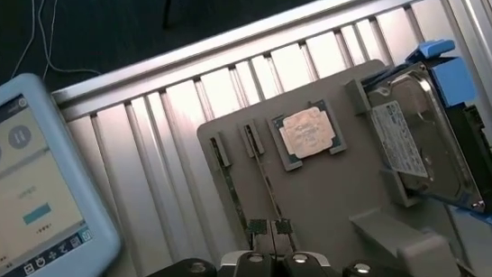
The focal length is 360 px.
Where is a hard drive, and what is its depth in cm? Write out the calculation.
Location: (434, 143)
Endpoints: (402, 68), (463, 207)
Span in the image = sqrt((463 - 402)^2 + (207 - 68)^2) = 152 px
Actual span: about 10.2 cm
Depth = focal length * actual span / span in the image = 360 * 10.2 / 152 = 24.2 cm
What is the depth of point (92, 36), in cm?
126.2
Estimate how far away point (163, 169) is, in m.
0.376
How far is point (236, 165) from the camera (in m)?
0.365
